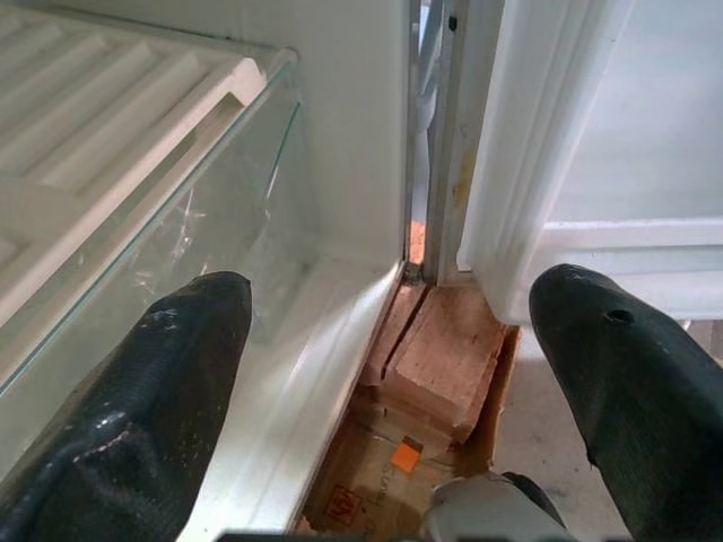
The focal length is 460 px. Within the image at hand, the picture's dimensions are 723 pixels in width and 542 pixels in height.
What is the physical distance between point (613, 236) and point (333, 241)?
25.6cm

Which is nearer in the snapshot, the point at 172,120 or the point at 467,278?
the point at 172,120

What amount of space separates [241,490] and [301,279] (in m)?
0.200

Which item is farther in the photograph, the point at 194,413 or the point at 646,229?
the point at 646,229

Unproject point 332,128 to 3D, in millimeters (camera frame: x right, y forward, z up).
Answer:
(-25, 365, 112)

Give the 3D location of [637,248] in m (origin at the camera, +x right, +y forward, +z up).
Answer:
(0.204, 0.339, 0.015)

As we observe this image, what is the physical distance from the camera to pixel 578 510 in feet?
1.861

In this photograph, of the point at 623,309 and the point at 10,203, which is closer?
the point at 623,309

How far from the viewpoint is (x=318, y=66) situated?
1.063 ft

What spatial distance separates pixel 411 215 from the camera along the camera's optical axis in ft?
1.428

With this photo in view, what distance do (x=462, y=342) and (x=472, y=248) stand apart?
0.397 ft

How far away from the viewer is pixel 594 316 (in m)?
0.079

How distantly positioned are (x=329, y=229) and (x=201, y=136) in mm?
222

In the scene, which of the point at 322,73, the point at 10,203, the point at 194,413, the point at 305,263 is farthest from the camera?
the point at 305,263

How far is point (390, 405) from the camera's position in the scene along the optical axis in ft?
1.817

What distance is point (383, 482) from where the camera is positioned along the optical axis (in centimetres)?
58.6

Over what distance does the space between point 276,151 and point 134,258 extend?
0.483 ft

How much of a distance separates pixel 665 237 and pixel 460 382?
0.767 ft

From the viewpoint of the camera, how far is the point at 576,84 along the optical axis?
22.1 cm

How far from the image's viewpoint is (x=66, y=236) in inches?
7.22

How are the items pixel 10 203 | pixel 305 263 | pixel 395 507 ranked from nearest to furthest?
1. pixel 10 203
2. pixel 305 263
3. pixel 395 507

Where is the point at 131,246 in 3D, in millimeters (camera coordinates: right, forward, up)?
(-112, 220, 11)

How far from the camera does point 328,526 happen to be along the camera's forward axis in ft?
1.850
